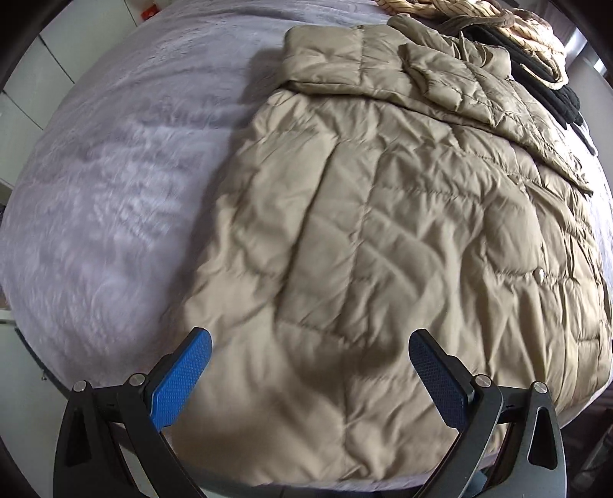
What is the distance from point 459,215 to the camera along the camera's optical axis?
0.489 feet

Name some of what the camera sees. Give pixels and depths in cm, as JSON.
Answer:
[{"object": "beige quilted coat", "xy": [383, 230], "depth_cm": 14.9}]

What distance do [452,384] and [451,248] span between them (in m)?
0.11

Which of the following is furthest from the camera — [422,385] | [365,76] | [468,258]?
[365,76]

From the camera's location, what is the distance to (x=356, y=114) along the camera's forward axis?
0.611 ft

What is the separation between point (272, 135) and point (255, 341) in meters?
0.16

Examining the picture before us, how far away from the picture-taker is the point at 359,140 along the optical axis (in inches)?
7.07

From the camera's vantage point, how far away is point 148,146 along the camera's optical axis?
198 millimetres

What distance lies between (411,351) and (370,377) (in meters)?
0.03

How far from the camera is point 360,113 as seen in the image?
0.19 m

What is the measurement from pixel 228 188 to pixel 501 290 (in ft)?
0.71

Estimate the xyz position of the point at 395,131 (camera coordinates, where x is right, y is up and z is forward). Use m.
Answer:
(0.079, 0.115, 0.181)

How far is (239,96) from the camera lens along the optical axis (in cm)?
21.5

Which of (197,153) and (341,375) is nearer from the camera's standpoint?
(341,375)

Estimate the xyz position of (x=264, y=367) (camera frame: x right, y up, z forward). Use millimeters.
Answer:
(-25, -61, 119)

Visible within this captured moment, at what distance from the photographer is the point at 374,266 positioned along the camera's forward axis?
0.460 feet

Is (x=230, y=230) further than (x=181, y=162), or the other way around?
(x=181, y=162)

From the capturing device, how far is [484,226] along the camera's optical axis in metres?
0.14
